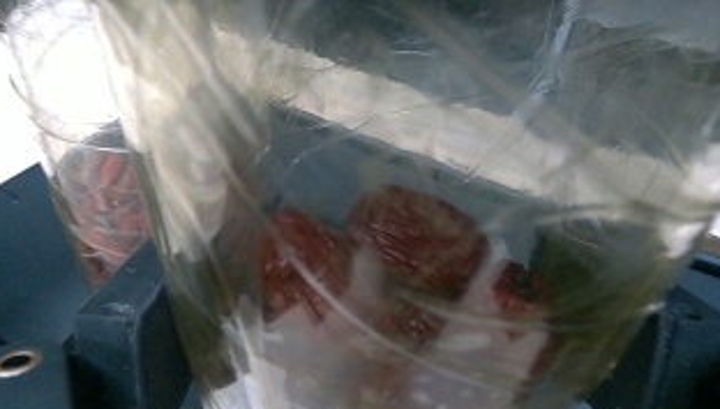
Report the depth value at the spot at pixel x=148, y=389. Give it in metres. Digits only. 0.068
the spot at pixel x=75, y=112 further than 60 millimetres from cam yes
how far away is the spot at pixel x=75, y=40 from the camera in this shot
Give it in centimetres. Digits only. 11.3
